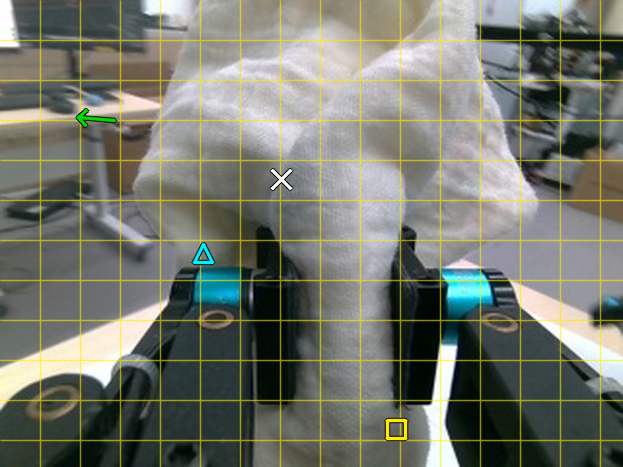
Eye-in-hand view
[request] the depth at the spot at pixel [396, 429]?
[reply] roughly 86 millimetres
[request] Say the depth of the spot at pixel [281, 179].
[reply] roughly 89 millimetres
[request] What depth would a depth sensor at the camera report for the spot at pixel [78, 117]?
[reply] roughly 1299 millimetres
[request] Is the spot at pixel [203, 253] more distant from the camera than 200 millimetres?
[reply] no
